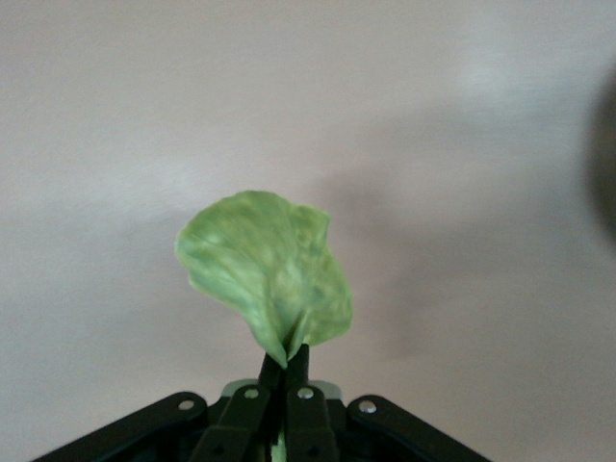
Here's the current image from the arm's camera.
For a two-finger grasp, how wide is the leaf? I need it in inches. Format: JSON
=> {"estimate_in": 1.9}
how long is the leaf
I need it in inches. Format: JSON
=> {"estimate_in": 2.8}
